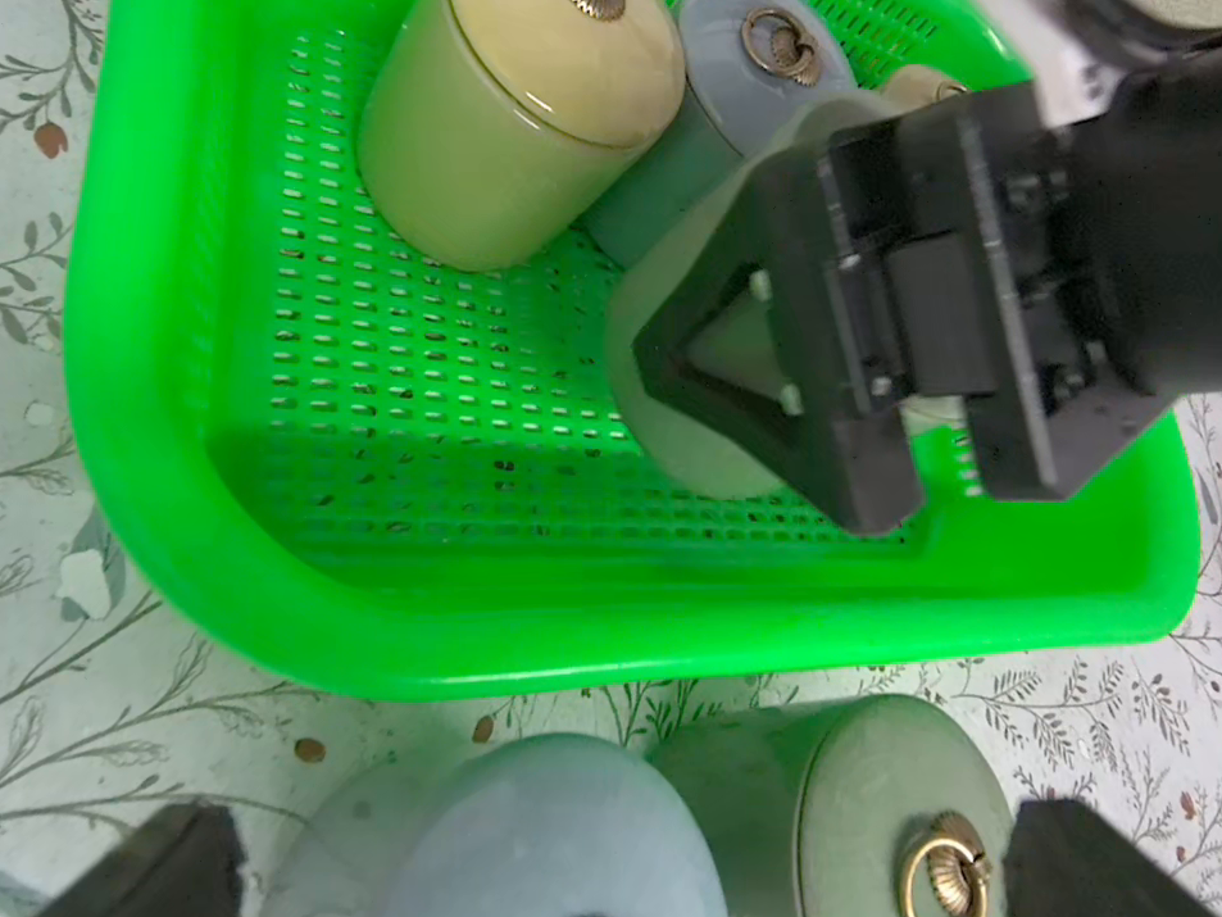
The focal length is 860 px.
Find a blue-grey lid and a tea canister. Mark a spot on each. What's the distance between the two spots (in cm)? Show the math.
Blue-grey lid: at (555, 839), depth ~ 16.3 cm
Tea canister: at (530, 81), depth ~ 22.7 cm
Difference in the image plane ~ 15.4 cm
Depth difference = 22.7 - 16.3 = 6.4 cm
Distance = sqrt(difference in the image plane**2 + depth difference**2) = sqrt(15.4**2 + 6.4**2) = 16.7 cm
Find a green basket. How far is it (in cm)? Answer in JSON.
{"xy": [376, 481], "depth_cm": 25.6}
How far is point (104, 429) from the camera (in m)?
0.140
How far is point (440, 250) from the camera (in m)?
0.287
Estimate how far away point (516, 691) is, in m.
0.161
